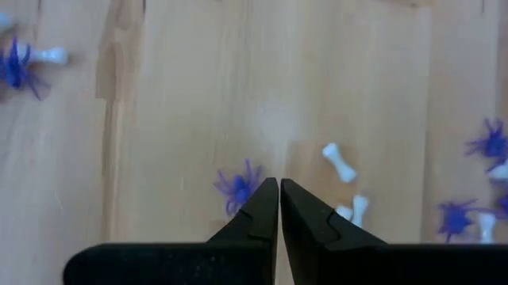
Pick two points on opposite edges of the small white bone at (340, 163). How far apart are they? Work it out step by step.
Real size ≈ 2.6 cm
Edge pixels: (327, 145), (352, 180)
Apparent size = √((352 - 327)² + (180 - 145)²) = 43 px
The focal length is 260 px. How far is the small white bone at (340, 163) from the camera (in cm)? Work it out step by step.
Depth = focal length × real size / apparent size = 260 × 2.6 / 43 = 15.7 cm
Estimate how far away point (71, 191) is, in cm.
13.9
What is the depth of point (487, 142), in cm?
16.2
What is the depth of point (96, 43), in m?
0.14
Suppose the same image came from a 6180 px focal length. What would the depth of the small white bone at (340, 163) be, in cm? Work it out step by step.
Depth = focal length × real size / apparent size = 6180 × 2.6 / 43 = 373.7 cm
